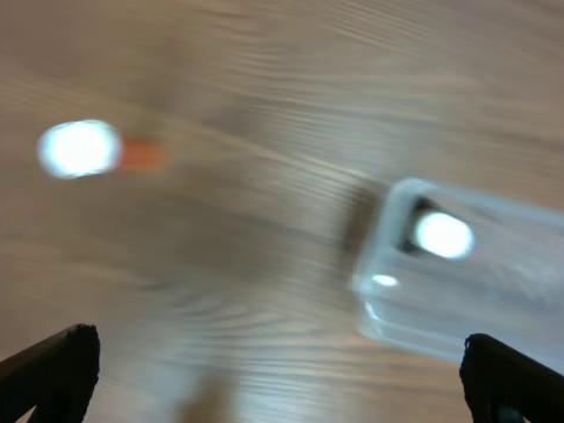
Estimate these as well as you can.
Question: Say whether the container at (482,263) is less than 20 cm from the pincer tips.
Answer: no

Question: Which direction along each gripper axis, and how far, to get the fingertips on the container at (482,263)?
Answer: right 20.6 cm, down 14.6 cm and forward 25.6 cm

